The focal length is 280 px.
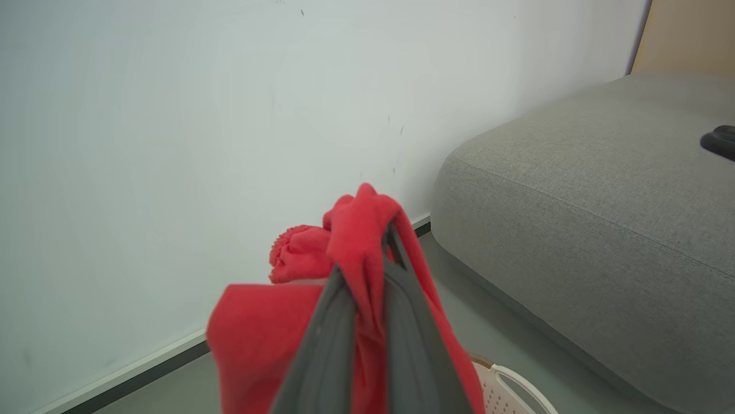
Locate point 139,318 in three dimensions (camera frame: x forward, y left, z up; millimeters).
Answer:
(521, 448, -193)

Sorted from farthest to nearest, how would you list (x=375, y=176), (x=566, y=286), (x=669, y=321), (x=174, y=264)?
(x=375, y=176)
(x=174, y=264)
(x=566, y=286)
(x=669, y=321)

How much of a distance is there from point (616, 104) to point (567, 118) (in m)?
0.16

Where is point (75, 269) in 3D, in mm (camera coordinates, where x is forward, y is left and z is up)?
(431, 485, -83)

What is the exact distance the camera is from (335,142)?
23.03 inches

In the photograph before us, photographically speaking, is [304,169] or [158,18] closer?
[158,18]

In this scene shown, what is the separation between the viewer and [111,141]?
15.40 inches

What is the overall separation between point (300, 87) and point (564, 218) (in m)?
0.49

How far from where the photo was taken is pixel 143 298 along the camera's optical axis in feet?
1.67

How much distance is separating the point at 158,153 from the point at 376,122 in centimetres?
41.5

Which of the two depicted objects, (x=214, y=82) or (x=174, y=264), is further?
(x=174, y=264)

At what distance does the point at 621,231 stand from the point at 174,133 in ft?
2.21

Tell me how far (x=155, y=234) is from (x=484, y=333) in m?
0.68

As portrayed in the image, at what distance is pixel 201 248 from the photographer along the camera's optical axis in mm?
530

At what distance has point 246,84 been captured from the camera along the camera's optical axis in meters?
0.45

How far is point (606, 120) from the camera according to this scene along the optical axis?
0.56 meters

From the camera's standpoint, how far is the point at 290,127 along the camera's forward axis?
1.717 feet

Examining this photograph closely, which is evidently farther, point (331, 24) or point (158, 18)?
point (331, 24)

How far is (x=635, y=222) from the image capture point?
0.36 m

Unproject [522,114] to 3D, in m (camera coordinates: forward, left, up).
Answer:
(0.883, -0.493, 0.339)

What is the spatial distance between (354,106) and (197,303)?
0.53 metres

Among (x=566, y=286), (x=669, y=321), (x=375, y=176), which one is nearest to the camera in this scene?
(x=669, y=321)

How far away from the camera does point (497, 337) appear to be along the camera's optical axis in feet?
1.94
